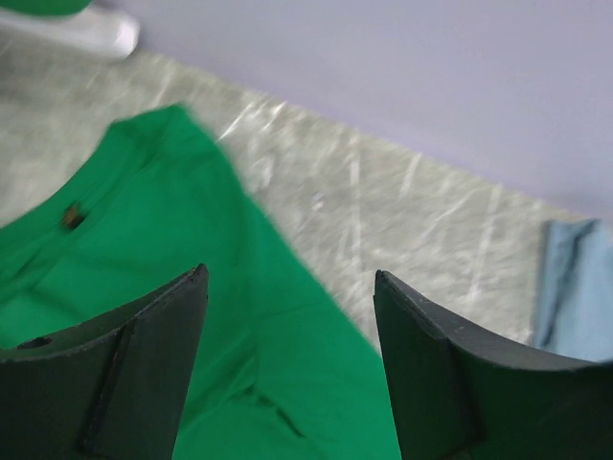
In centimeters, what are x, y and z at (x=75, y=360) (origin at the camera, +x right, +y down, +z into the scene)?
(-4.0, 2.3, 6.5)

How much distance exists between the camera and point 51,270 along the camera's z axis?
261 millimetres

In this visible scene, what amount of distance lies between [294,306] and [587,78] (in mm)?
299

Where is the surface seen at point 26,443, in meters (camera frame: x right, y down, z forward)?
(-0.044, 0.033, 0.059)

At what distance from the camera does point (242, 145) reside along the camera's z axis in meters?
0.343

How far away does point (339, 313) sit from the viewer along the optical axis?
1.226 feet

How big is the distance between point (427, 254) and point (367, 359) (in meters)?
0.142

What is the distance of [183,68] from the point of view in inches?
12.76

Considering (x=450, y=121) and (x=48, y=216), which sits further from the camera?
(x=450, y=121)

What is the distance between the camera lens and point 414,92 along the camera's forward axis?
0.330 metres

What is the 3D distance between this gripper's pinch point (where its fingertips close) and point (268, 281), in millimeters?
196

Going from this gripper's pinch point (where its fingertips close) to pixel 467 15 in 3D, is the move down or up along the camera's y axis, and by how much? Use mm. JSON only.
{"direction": "up", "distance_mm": 155}

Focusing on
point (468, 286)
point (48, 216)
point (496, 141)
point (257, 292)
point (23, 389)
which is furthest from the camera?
point (468, 286)

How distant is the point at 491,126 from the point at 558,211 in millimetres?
298

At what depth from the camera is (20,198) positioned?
0.863 ft

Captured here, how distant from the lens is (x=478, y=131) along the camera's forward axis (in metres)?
0.383

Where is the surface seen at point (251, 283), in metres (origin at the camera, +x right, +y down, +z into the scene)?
(-0.048, 0.045, 0.334)

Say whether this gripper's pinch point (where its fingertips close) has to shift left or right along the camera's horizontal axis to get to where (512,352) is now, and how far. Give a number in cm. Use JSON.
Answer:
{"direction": "right", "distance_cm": 4.6}

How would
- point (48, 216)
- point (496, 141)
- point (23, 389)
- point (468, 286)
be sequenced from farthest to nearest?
point (468, 286) > point (496, 141) > point (48, 216) > point (23, 389)

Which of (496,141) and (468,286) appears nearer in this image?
(496,141)

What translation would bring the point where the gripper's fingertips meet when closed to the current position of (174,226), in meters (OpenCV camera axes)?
(-0.102, -0.022, 0.159)

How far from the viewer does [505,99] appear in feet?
1.053

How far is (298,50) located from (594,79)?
226mm

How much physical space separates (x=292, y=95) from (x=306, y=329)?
22.3cm

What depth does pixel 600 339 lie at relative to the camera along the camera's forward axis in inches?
21.22

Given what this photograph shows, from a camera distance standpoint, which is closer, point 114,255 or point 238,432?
point 114,255

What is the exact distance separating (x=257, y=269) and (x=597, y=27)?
0.971 ft
